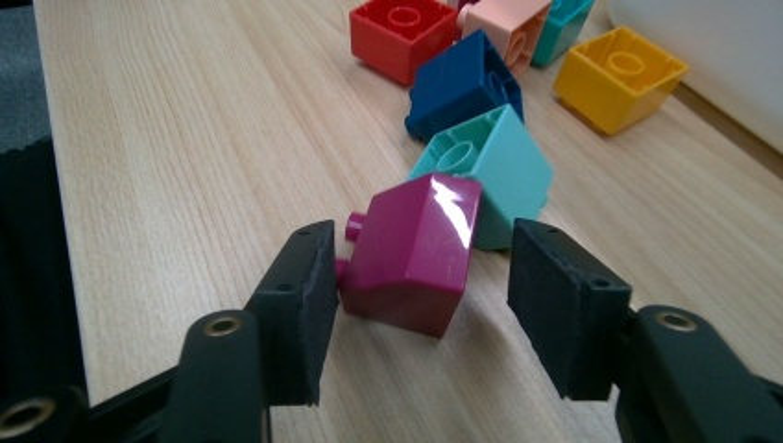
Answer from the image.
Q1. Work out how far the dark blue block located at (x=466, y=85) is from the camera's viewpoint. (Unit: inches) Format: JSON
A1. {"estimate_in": 5.1}

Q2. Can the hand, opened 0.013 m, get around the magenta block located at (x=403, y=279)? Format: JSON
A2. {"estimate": false}

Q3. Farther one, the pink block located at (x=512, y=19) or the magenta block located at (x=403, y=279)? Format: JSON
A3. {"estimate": "pink block"}

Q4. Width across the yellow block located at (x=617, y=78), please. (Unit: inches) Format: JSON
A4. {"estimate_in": 1.5}

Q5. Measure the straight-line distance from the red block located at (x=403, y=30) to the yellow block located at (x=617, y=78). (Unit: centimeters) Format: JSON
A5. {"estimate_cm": 8.2}

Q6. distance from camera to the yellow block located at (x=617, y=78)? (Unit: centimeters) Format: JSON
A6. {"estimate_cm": 14.7}

